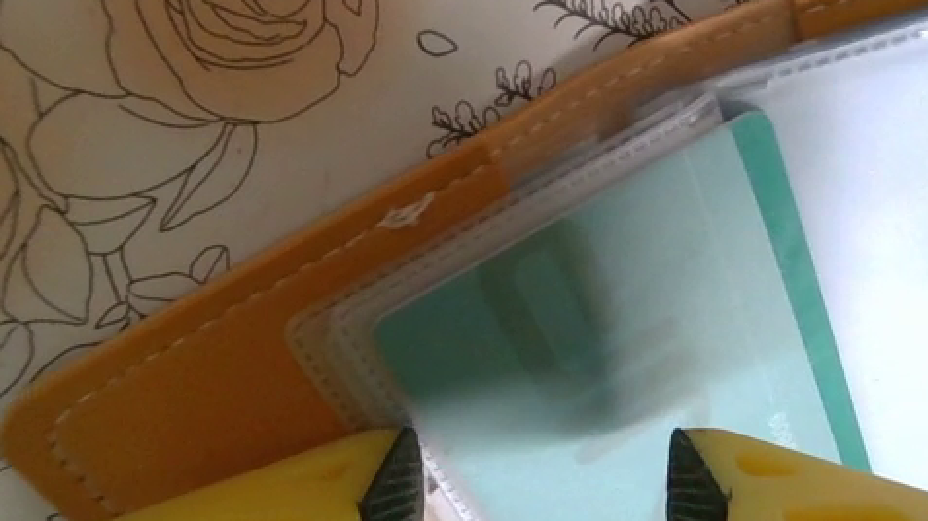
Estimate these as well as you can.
Measured at the fingertips, my distance to the teal credit card at column 662, row 310 is 2.4 cm.
